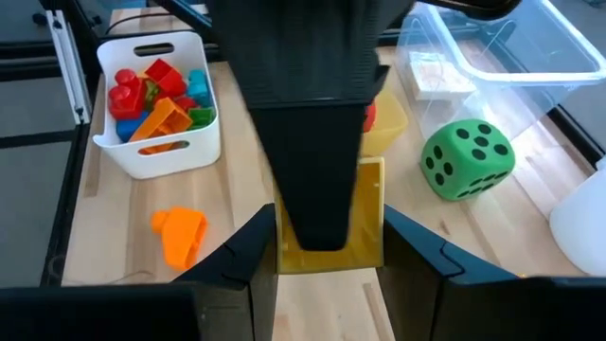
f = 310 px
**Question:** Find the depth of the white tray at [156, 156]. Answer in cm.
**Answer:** 36.5

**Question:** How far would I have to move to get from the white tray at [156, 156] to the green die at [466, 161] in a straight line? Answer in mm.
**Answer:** 362

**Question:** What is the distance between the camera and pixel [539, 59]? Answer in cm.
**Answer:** 45.6

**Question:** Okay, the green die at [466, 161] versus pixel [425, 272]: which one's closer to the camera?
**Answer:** pixel [425, 272]

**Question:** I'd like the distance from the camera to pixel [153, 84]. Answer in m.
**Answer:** 0.437

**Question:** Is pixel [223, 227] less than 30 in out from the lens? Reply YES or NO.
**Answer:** YES

